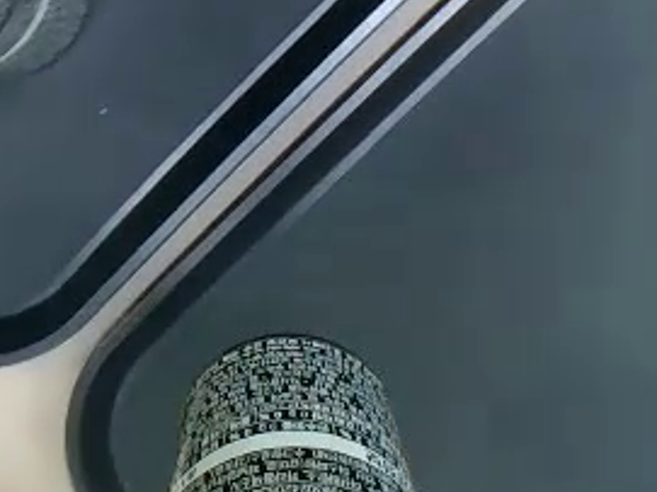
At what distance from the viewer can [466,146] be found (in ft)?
0.926

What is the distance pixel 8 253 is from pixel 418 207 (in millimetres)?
136

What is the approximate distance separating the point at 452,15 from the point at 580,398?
140mm

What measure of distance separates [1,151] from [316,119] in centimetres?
10.3

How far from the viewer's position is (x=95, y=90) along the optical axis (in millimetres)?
271

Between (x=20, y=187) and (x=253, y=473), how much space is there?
0.563 ft

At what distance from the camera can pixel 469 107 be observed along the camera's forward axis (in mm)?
280

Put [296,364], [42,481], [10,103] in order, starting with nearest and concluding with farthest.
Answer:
[296,364] → [10,103] → [42,481]

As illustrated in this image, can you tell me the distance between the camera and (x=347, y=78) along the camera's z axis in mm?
276

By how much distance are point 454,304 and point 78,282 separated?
12.5cm

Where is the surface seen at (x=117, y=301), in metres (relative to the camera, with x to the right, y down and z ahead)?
(-0.070, 0.018, 0.285)

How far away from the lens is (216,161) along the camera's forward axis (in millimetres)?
278

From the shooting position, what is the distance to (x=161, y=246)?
27.9cm

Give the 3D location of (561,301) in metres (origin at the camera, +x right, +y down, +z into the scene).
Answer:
(0.080, 0.018, 0.295)

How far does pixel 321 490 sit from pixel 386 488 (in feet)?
0.047

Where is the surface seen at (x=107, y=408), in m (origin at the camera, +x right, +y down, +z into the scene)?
(-0.075, 0.055, 0.291)

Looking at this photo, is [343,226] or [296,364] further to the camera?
[343,226]

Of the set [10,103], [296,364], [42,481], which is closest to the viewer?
[296,364]

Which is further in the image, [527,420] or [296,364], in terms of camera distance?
[527,420]

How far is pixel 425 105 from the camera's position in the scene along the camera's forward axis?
0.279m

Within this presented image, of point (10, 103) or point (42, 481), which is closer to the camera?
point (10, 103)

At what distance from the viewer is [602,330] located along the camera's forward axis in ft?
0.977

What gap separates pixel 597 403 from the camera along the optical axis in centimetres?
30.3
